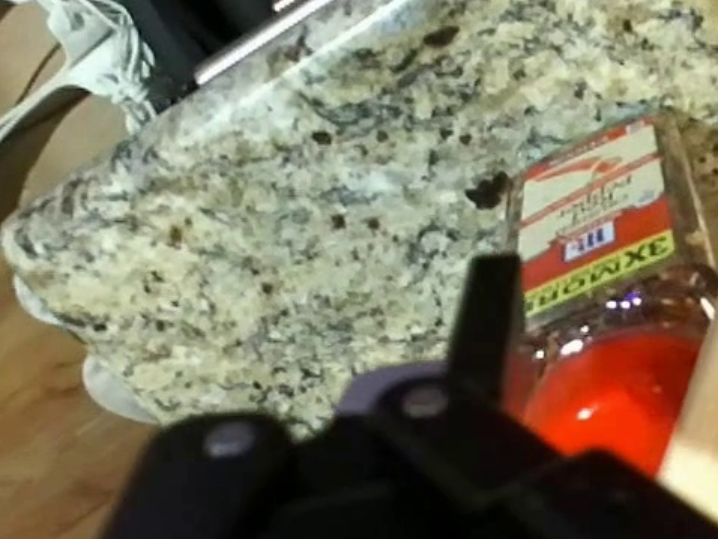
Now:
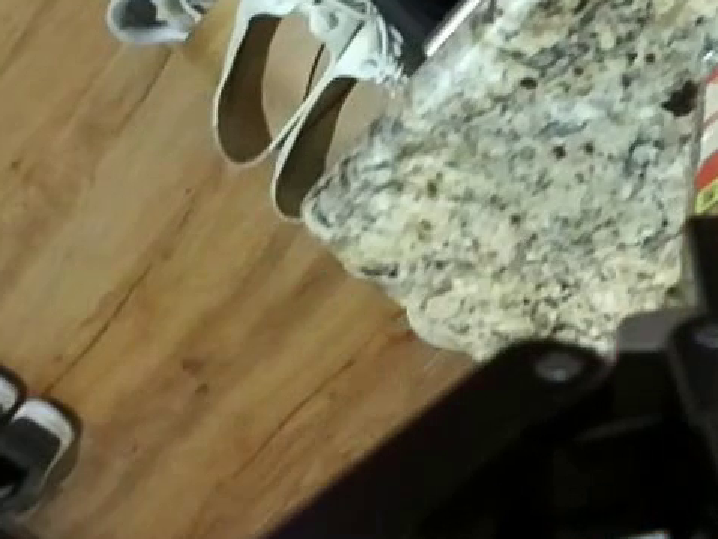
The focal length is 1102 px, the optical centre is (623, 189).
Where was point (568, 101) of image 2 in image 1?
[362, 167]
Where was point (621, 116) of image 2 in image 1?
[417, 196]
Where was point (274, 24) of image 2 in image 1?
[3, 10]
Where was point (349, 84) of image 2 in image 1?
[78, 97]
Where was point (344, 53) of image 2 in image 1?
[81, 61]
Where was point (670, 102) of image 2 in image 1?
[476, 192]
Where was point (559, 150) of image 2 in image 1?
[338, 220]
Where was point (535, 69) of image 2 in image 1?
[333, 124]
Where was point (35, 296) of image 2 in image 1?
out of view
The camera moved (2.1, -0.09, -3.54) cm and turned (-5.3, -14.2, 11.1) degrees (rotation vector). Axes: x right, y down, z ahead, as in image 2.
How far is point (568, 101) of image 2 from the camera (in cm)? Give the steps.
In image 1: (362, 167)
Lens distortion: small
Without the rotation = (362, 167) rotated by (5.3, 14.2, -11.1) degrees = (629, 90)
Parallax in x = 629 - 568 = 61 px
Pixels from centre = 629 - 623 = 6 px
Depth = (focal length × move right - pixels from centre × move ahead) / parallax = (1102 × 2.1 - 6 × (-3.54)) / 61 = (2314.2 - (-21.24)) / 61 = 2335.44 / 61 = 38.3 cm
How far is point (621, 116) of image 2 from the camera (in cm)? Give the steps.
In image 1: (417, 196)
Lens distortion: small
Without the rotation = (417, 196) rotated by (5.3, 14.2, -11.1) degrees = (686, 107)
Parallax in x = 686 - 621 = 65 px
Pixels from centre = 686 - 623 = 63 px
Depth = (focal length × move right - pixels from centre × move ahead) / parallax = (1102 × 2.1 - 63 × (-3.54)) / 65 = (2314.2 - (-223.02)) / 65 = 2537.22 / 65 = 39.0 cm
